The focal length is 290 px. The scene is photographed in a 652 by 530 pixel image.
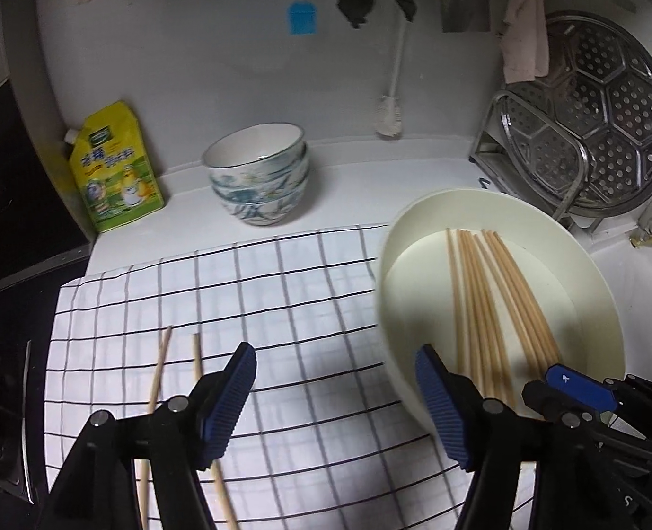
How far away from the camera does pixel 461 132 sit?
1.453ft

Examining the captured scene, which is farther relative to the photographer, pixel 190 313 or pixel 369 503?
pixel 190 313

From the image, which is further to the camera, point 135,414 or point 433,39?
point 433,39

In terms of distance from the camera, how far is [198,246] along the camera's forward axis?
33.4 cm

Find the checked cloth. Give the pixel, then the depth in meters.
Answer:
[289, 296], 0.291 meters

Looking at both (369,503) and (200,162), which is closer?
(369,503)

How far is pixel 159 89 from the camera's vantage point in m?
0.276

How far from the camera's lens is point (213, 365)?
0.244m

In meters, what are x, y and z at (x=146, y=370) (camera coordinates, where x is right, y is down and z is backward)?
(-0.179, 0.103, -0.234)

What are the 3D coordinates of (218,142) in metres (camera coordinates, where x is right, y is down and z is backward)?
(-0.130, -0.148, -0.311)

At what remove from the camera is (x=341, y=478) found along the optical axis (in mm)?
188

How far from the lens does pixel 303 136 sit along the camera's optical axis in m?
0.284

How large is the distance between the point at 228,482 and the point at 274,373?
4.33 inches

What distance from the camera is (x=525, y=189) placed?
0.403 m

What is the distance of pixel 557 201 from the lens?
0.311 meters

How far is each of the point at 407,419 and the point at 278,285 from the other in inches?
7.14

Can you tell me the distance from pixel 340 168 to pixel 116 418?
44.2cm

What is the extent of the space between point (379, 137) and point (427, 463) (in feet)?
1.421
